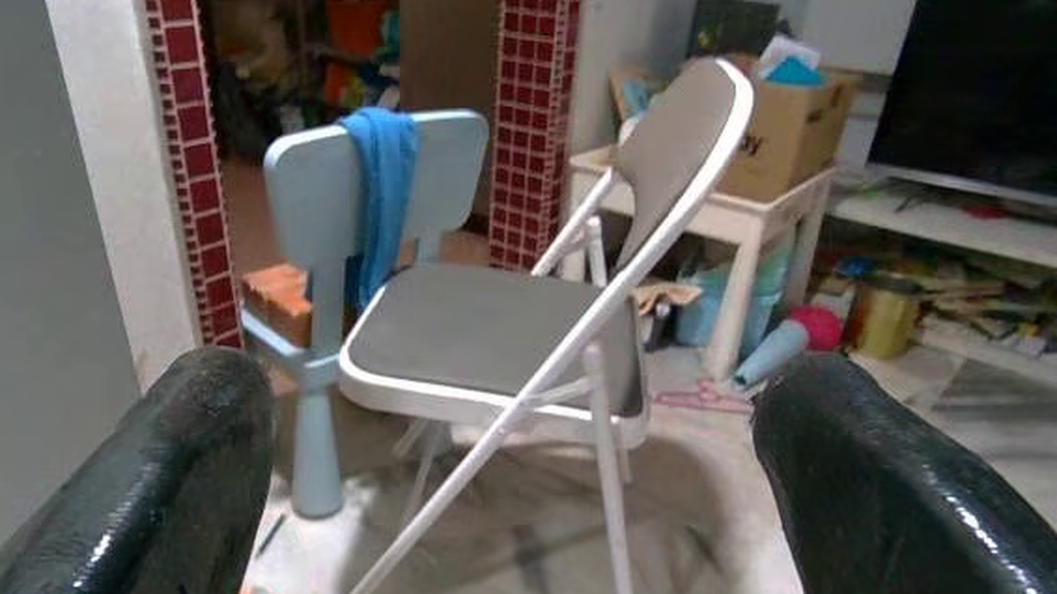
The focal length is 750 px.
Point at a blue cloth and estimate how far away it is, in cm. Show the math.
Position in the image: (381, 133)
Endpoints: (378, 108), (384, 282)
Apparent size = sqrt((384 - 378)^2 + (282 - 108)^2) = 174 px
Real size ≈ 24.6 cm
Depth = focal length * real size / apparent size = 750 * 24.6 / 174 = 106.0 cm
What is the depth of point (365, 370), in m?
0.905
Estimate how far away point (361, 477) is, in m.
1.374
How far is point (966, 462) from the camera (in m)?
0.069
